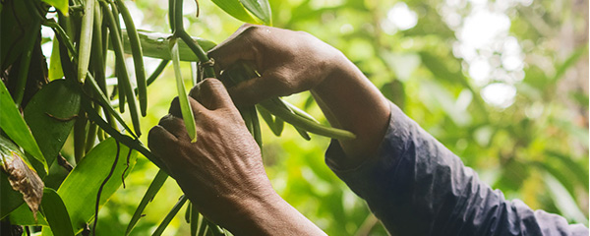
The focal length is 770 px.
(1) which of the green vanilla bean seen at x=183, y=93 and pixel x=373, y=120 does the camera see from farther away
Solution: pixel x=373, y=120
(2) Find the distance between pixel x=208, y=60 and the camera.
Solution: ~0.791m
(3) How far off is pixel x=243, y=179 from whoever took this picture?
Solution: ~0.758m
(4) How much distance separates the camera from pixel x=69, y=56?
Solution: ~0.778m
